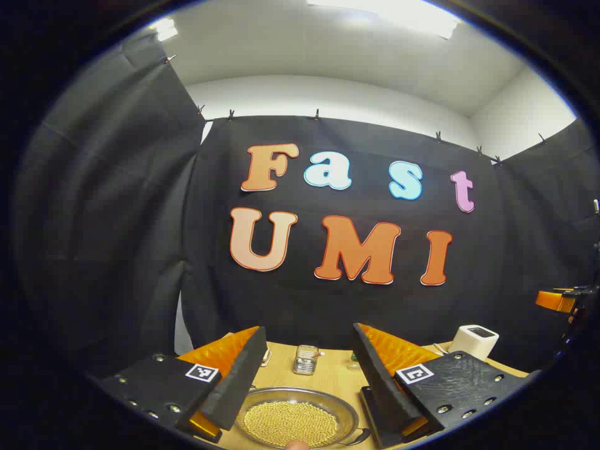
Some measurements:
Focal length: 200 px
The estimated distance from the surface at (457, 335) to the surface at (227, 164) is 150.0 centimeters.
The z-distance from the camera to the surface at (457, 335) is 51.5 centimeters.
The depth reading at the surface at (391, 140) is 94.6 centimeters.
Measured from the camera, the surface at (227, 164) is 103.0 centimeters away.
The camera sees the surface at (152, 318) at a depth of 65.7 centimeters.
